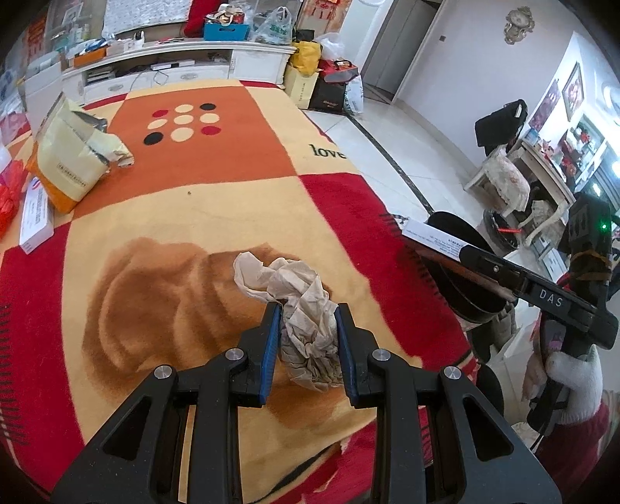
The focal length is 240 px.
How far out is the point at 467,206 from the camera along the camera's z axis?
154.7cm

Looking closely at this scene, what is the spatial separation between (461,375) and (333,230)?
0.601ft

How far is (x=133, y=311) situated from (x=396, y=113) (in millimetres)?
3188

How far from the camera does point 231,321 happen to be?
15.4 cm

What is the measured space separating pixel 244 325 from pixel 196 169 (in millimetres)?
173

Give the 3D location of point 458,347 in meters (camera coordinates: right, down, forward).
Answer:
(0.152, 0.094, 0.190)

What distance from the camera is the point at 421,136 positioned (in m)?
2.19

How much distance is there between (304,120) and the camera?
0.37m

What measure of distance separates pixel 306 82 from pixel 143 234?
5.809ft

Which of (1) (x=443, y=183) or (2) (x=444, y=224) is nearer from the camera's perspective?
(2) (x=444, y=224)

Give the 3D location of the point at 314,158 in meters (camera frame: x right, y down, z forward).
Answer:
(0.009, -0.123, 0.293)

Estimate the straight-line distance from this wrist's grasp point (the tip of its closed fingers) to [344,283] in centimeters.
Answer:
7.4

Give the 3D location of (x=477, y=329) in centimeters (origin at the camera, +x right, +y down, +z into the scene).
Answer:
(75.4, 33.5, 81.9)

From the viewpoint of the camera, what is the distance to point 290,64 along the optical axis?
1325 millimetres

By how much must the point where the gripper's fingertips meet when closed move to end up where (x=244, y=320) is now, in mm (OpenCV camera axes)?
(-43, 12, 26)

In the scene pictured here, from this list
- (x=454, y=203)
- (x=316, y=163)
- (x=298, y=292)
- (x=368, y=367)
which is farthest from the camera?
(x=454, y=203)

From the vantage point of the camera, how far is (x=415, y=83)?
93.17 inches

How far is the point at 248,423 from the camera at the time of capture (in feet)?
0.38

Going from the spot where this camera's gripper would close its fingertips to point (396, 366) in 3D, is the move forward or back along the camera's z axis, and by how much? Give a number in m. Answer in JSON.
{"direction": "back", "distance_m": 0.062}

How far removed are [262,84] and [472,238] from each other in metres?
0.56

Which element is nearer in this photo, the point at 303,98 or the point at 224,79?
the point at 224,79

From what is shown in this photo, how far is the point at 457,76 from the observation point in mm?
1783

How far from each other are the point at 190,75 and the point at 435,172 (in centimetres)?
198.1

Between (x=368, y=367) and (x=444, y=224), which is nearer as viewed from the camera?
(x=368, y=367)

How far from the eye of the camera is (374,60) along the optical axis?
9.198 feet

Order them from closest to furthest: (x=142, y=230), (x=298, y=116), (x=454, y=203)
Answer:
1. (x=142, y=230)
2. (x=298, y=116)
3. (x=454, y=203)

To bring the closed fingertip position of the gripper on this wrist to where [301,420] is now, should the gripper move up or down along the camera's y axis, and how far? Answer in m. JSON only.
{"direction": "down", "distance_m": 0.072}
